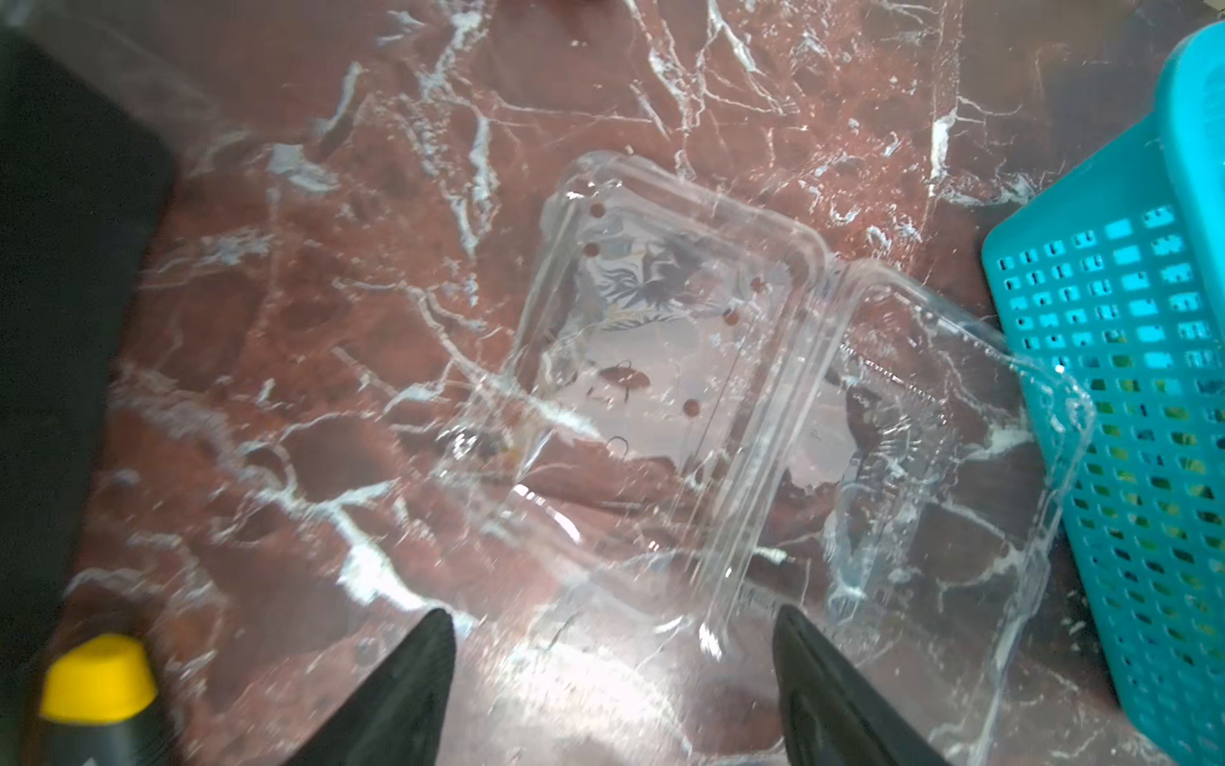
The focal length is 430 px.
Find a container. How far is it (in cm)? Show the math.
Pixel: (746, 435)
Endpoints: (474, 395), (1024, 621)
Size in the image = √((1024 − 474)² + (621 − 395)²) = 595 px
True size ≈ 33.0 cm
Distance from the camera = focal length × true size ÷ size in the image = 430 × 33.0 ÷ 595 = 23.8 cm
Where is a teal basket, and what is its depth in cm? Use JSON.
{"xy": [1104, 264], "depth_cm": 18.7}
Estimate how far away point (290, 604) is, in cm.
19.5
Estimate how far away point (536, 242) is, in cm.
21.9
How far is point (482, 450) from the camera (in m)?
0.210
